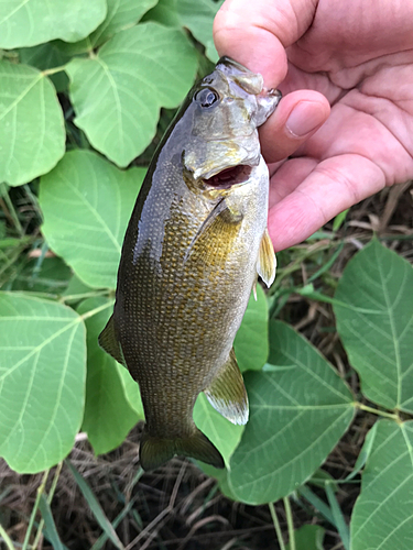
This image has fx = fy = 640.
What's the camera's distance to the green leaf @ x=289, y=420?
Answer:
32.9cm, roughly.
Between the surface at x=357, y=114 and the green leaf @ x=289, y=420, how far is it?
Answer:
Straight line: 16.0cm.
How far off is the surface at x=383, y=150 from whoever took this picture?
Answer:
31.4cm.
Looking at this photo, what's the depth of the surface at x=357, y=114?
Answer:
Roughly 32.2cm from the viewpoint.
